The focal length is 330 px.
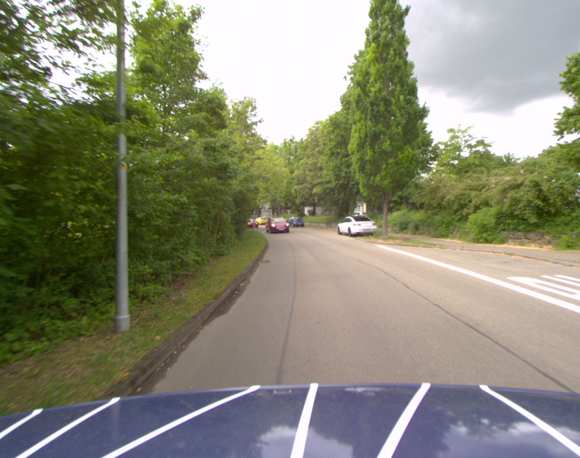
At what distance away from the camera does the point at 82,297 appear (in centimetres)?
489

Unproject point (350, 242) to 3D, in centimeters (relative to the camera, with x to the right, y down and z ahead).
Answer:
(382, 79, 1995)

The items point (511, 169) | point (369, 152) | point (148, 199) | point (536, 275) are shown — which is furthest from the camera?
point (369, 152)

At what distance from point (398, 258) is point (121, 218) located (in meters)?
9.78

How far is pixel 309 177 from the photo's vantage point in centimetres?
3740

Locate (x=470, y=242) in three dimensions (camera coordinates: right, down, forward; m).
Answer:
(8.06, 0.58, 14.06)

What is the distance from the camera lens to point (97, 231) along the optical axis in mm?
4375

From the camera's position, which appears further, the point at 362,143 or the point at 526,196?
the point at 362,143

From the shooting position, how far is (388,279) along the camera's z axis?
8.38m

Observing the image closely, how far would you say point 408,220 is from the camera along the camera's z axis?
22608mm

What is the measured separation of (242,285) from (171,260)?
1.87 m

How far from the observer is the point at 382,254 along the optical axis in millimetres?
13758

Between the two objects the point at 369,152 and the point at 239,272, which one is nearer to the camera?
the point at 239,272

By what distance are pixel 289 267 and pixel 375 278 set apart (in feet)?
11.8

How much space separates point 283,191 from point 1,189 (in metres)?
57.3

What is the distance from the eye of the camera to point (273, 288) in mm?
8108

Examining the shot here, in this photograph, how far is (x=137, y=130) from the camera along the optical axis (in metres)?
4.41

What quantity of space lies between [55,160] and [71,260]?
245cm

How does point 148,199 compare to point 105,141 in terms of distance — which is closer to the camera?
point 105,141

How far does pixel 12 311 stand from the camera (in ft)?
11.9

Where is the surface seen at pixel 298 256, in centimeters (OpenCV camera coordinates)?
(48, 117, 1434)

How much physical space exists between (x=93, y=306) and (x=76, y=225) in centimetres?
168

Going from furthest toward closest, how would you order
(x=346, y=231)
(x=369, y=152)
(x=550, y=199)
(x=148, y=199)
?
(x=346, y=231), (x=369, y=152), (x=550, y=199), (x=148, y=199)
